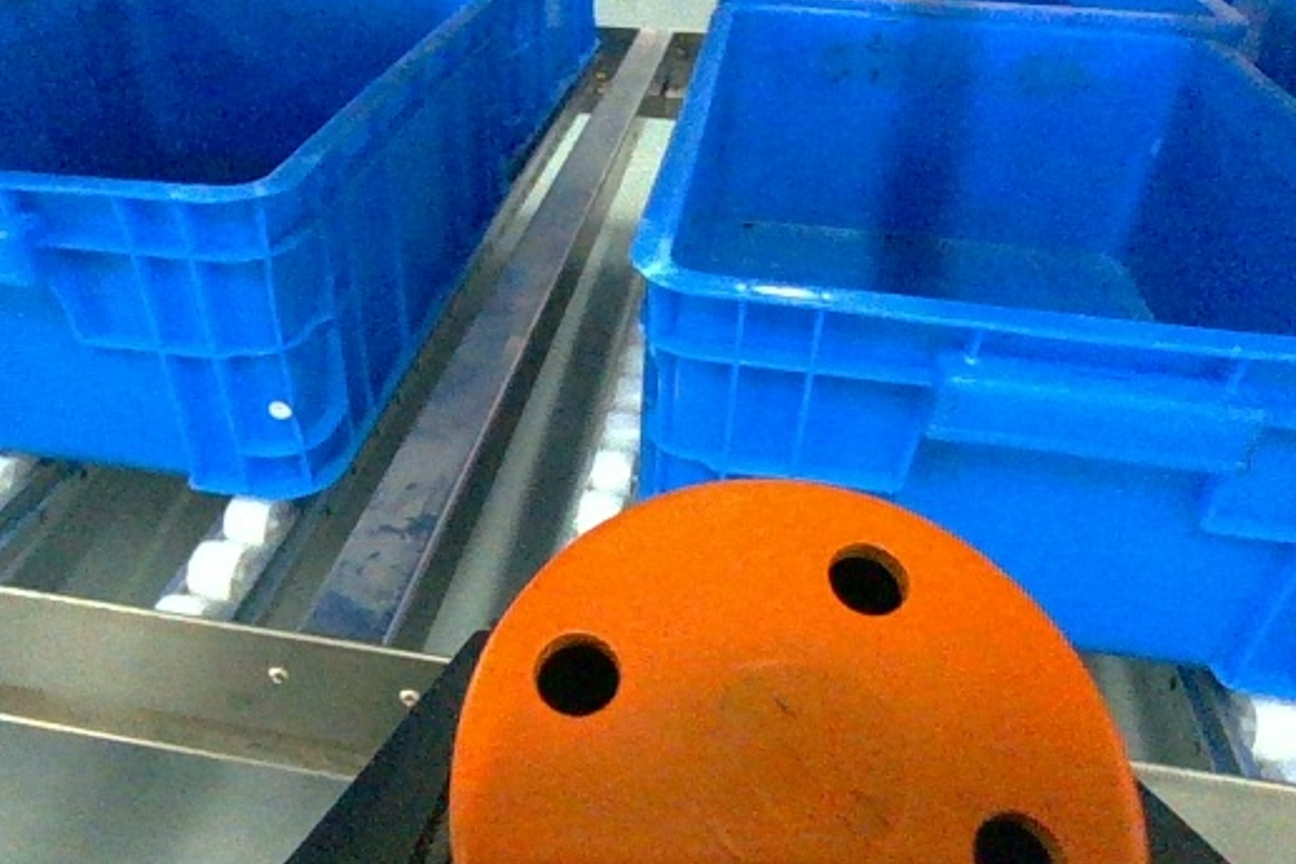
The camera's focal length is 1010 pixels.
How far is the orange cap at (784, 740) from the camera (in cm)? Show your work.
True size: about 4.4 cm
Opposite edges: (455, 740), (1121, 740)
Apparent size = 1121 - 455 = 666 px
Depth = focal length * true size / apparent size = 1010 * 4.4 / 666 = 6.7 cm
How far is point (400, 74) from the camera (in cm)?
52.4
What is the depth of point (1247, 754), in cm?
39.9
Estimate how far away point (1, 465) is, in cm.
50.7
